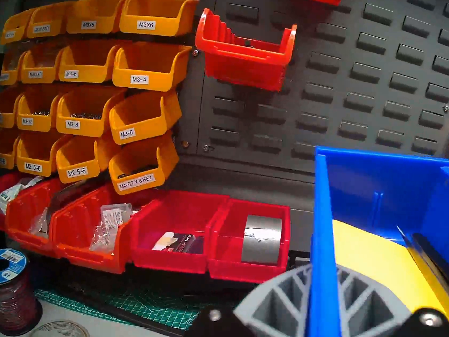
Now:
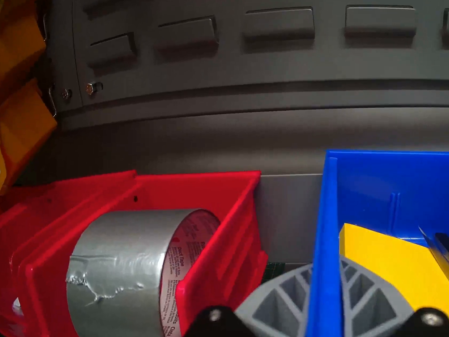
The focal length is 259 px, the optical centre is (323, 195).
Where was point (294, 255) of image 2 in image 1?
[293, 246]
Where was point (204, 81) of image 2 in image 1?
[270, 162]
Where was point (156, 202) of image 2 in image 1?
[237, 212]
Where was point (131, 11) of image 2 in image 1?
[241, 121]
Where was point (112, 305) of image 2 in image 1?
[264, 242]
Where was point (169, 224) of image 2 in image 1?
[277, 222]
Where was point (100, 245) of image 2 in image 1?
[256, 225]
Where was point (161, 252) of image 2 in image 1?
[279, 229]
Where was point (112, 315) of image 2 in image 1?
[263, 246]
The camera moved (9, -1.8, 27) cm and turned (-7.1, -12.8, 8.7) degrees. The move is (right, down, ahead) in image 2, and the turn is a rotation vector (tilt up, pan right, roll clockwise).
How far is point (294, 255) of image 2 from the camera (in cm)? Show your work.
In image 1: (293, 246)
Lens distortion: small
With the camera's turn undone = (293, 246) rotated by (7.1, 12.8, -8.7) degrees = (357, 213)
Parallax in x = 357 - 294 = 63 px
Pixels from centre = 357 - 323 = 34 px
Depth = (focal length * move right - pixels from centre * move ahead) / parallax = (259 * 9 - 34 * 27) / 63 = (2331 - 918) / 63 = 1413 / 63 = 22.4 cm
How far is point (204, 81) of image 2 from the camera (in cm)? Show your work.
In image 1: (270, 162)
Lens distortion: too large to triangulate
Estimated depth ≈ 19.5 cm
